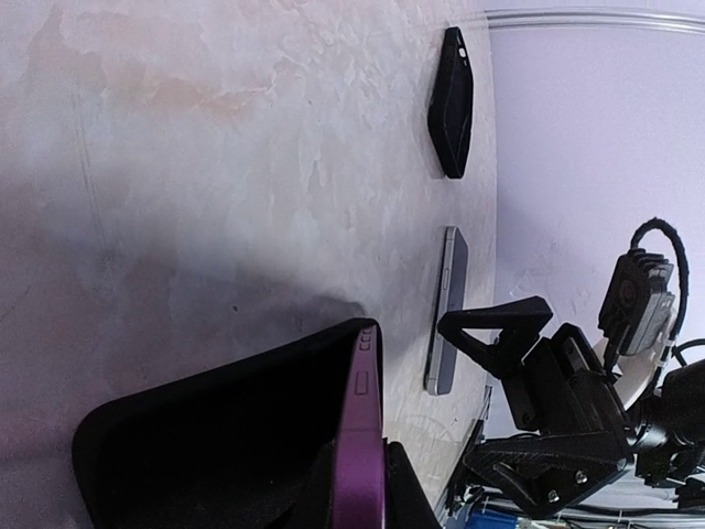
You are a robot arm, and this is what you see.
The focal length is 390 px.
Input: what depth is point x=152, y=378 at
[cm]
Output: Point x=152, y=378 sits about 9.1 cm away.
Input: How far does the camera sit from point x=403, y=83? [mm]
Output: About 230 mm from the camera.
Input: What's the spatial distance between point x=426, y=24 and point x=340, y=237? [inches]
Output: Straight line: 8.5 in.
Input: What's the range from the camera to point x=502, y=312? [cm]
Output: Roughly 23.4 cm from the viewpoint.
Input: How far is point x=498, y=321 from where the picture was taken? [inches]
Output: 9.2 in, roughly.
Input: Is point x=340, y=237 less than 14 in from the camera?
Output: yes
